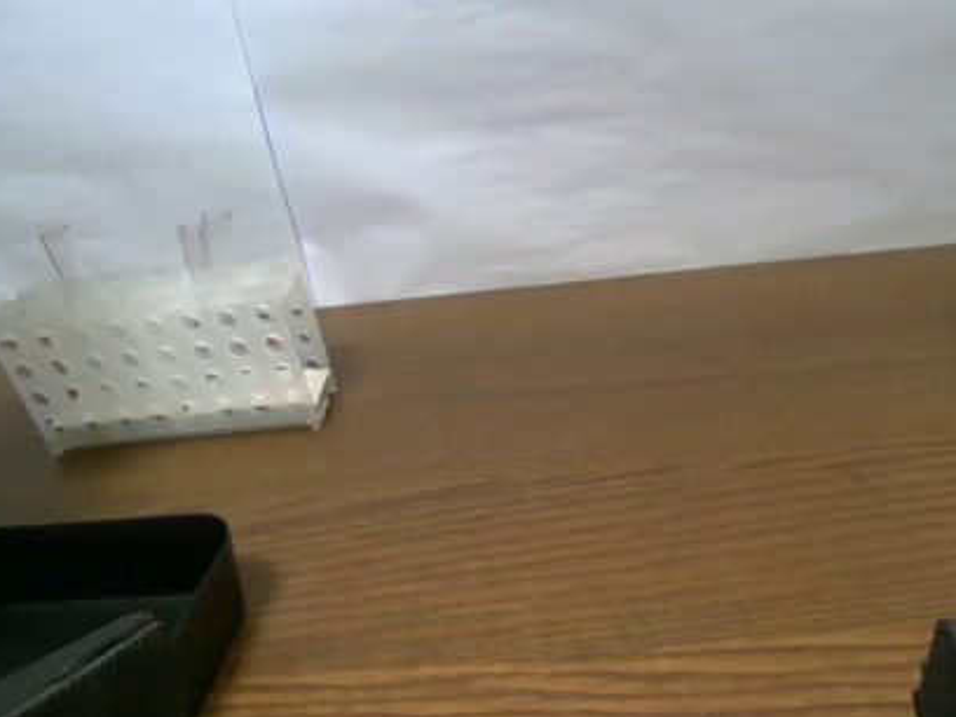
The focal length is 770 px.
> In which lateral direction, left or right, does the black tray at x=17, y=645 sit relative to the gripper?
left
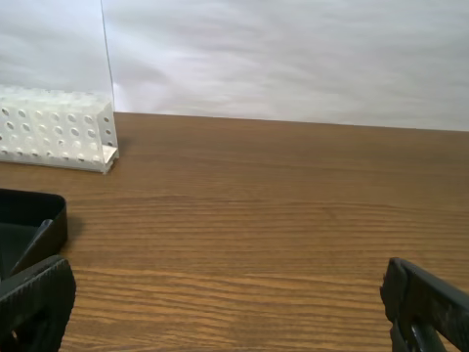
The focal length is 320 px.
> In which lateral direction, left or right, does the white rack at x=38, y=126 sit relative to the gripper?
left
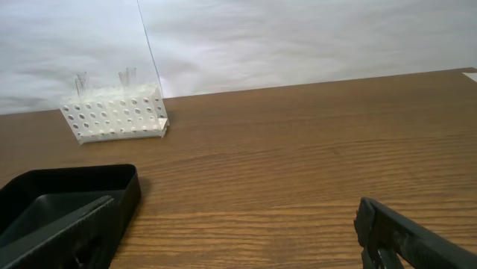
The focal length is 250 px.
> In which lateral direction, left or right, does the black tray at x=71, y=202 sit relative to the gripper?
left
